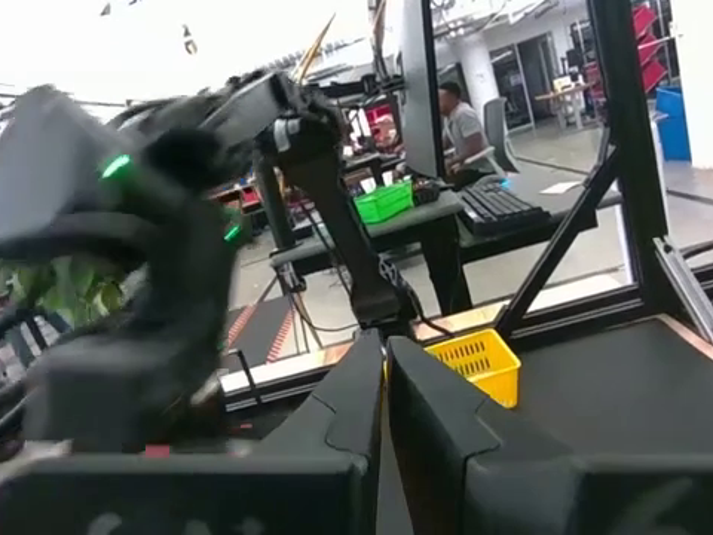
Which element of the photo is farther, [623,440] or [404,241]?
[404,241]

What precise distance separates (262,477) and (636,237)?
0.719 m

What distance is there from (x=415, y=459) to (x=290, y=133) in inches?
18.33

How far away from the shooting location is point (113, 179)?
19.9 cm

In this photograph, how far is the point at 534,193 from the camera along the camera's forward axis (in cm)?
117.5

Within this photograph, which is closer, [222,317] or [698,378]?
[222,317]

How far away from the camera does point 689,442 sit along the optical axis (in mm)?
441

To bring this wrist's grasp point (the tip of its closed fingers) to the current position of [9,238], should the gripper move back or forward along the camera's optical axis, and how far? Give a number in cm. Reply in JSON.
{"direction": "forward", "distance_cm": 6.8}

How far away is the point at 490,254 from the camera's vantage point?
106.3cm

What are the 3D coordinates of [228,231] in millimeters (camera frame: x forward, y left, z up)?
(265, 72, 20)

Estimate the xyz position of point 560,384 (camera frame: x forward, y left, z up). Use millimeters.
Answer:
(579, -243, -139)

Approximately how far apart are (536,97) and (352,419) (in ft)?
15.280

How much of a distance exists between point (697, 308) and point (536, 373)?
0.668 feet

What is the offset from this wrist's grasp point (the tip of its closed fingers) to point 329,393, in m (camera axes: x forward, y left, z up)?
(-0.034, 0.011, 0.000)

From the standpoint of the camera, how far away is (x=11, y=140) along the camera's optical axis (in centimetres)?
19.4

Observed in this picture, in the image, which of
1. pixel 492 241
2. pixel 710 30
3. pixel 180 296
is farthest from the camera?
pixel 710 30

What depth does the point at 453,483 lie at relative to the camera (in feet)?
0.203

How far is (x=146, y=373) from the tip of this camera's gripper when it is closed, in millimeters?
123

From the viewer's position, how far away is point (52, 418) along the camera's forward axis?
0.584 feet

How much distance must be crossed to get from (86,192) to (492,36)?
14.902ft

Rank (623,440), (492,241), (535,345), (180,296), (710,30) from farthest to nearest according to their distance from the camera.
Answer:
(710,30) > (492,241) > (535,345) > (623,440) > (180,296)

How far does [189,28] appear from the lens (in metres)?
3.528

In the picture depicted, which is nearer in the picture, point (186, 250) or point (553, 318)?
point (186, 250)

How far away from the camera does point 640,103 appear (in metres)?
0.590

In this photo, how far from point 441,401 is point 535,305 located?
70.8cm

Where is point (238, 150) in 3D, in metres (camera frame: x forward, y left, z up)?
(0.287, 0.071, 0.070)

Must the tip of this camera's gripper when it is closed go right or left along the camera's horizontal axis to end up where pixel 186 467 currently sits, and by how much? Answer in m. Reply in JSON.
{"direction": "left", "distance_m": 0.019}
